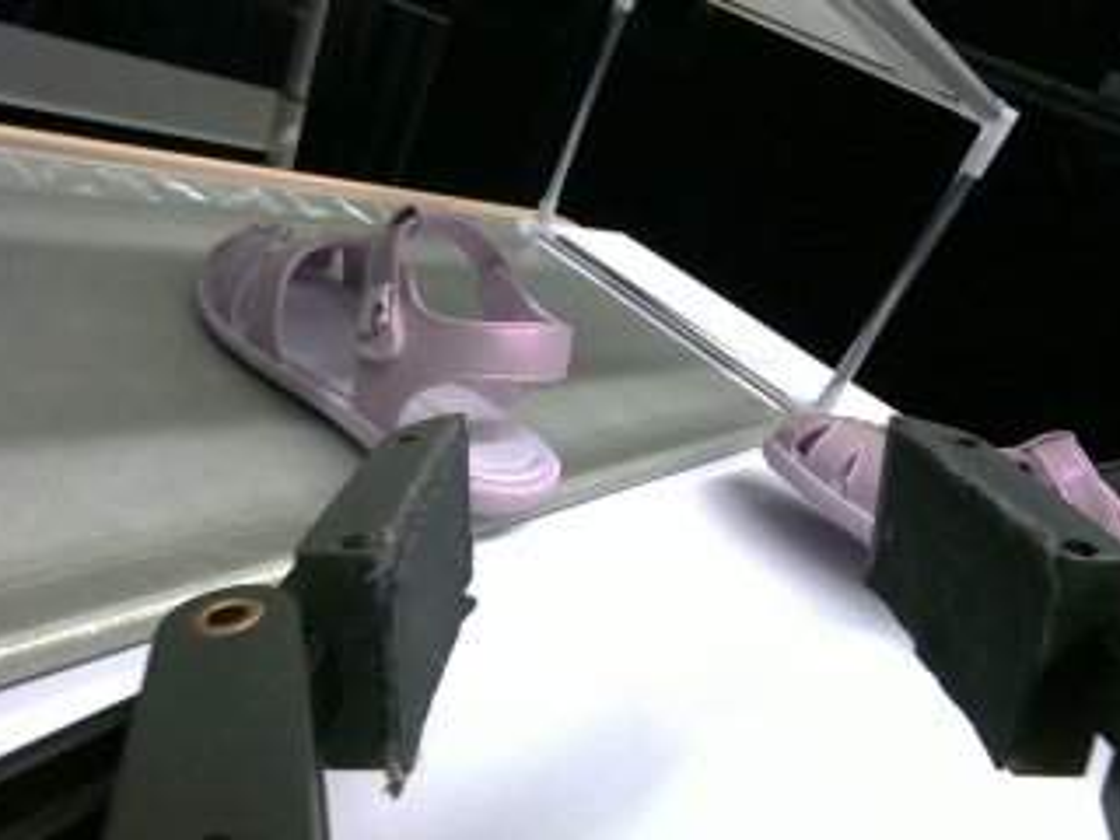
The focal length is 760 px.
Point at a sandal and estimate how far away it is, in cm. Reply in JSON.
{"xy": [313, 306], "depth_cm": 30.8}
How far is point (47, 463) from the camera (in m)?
0.198
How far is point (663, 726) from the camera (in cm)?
21.4
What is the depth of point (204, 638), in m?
0.063
